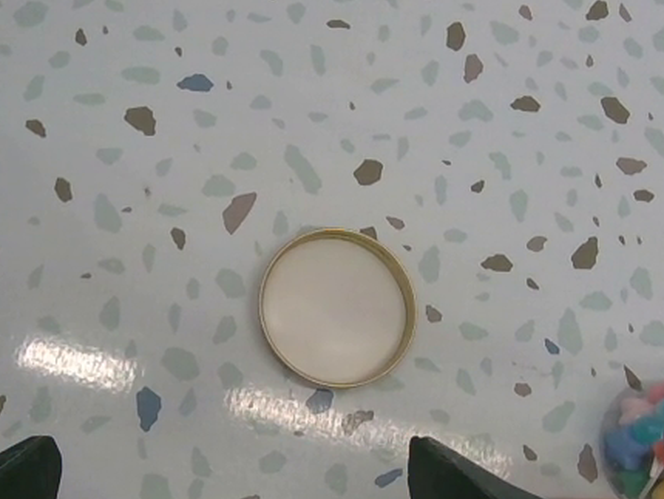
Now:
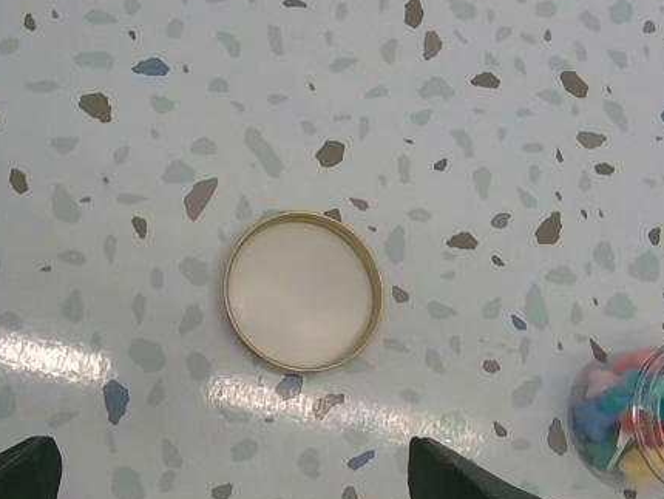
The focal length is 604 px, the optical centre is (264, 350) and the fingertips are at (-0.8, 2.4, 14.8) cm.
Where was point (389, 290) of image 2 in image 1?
[422, 309]
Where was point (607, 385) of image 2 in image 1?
[641, 413]
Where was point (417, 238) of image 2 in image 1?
[452, 259]
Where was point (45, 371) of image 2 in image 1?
[81, 376]
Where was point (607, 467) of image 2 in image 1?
[639, 496]
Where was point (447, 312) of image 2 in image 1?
[479, 334]
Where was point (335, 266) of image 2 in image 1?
[369, 283]
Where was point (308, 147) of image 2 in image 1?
[346, 165]
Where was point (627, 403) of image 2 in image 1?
[662, 433]
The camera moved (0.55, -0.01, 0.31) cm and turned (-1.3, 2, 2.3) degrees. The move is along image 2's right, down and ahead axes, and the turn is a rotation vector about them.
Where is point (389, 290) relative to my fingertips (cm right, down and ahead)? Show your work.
Match in image 1: (422, 309)
Lens distortion: small
Without the rotation = (422, 309) rotated by (1.3, -2, -2.3) degrees = (398, 290)
Parallax in x = 398 − 389 = 9 px, too small to triangulate
Depth by eye ≈ 33.5 cm
Right of the camera = (x − centre x) × depth / focal length = (389 − 264) × 33.5 / 604 = 6.9 cm
Down from the camera = (y − centre y) × depth / focal length = (290 − 350) × 33.5 / 604 = -3.3 cm
Offset = (right, down, depth) − fingertips = (6.9, -3.3, 33.5) − (-0.8, 2.4, 14.8) = (7.7, -5.7, 18.7) cm
Would the fingertips close on that exact spot? no
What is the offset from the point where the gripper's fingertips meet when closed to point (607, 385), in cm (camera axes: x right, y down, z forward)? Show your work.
Match in image 1: (641, 413)
Lens distortion: small
Without the rotation = (641, 413) rotated by (1.3, -2, -2.3) degrees = (614, 384)
Parallax in x = 614 − 607 = 7 px, too small to triangulate
Depth by eye ≈ 32.6 cm
Right of the camera ≈ 18.7 cm
Down from the camera ≈ 1.9 cm
Offset = (right, down, depth) − fingertips = (18.7, 1.9, 32.6) − (-0.8, 2.4, 14.8) = (19.5, -0.5, 17.8) cm
Would the fingertips close on that exact spot? no
